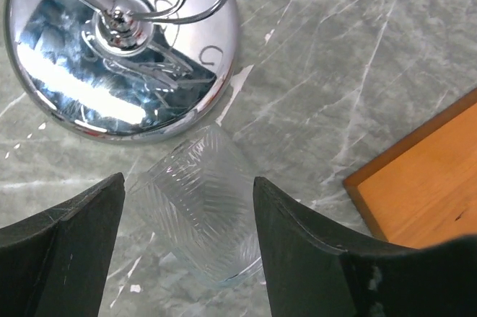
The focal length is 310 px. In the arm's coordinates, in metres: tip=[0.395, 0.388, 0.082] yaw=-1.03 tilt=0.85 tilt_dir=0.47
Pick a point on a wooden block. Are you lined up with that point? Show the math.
Wooden block: pixel (423, 191)
Spot straight below the gripper: (184, 167)
Offset right in the image ≈ 0.167 m
Offset up in the image ≈ -0.017 m
Image right, in the arm's axes = (cos(yaw), sin(yaw)) = (cos(-1.03), sin(-1.03)) = (0.515, -0.857)
Image up, in the arm's axes = (-sin(yaw), cos(yaw)) = (0.857, 0.515)
Move = offset right × image right + offset up × image up = 0.167 × (0.515, -0.857) + (-0.017) × (0.857, 0.515) = (0.071, -0.152) m
Goal = tip + move = (0.395, 0.388) + (0.071, -0.152) = (0.466, 0.236) m
Length of the move = √(0.071² + (-0.152)²) = 0.168 m
Lined up (within 0.02 m)? 0.168 ≥ 0.02, so no
